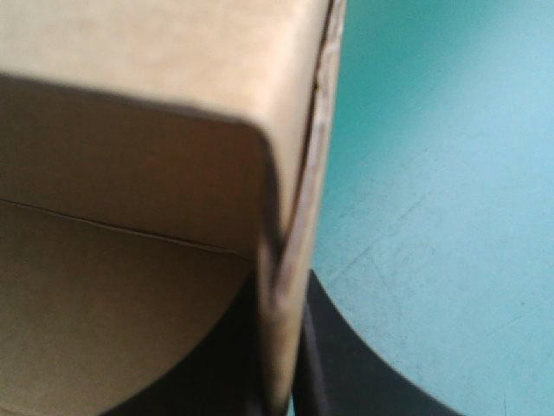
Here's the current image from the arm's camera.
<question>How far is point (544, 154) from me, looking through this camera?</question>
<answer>11.7 inches</answer>
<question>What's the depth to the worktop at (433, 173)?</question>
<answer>11.2 inches</answer>
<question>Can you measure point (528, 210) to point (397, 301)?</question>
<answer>4.3 inches</answer>
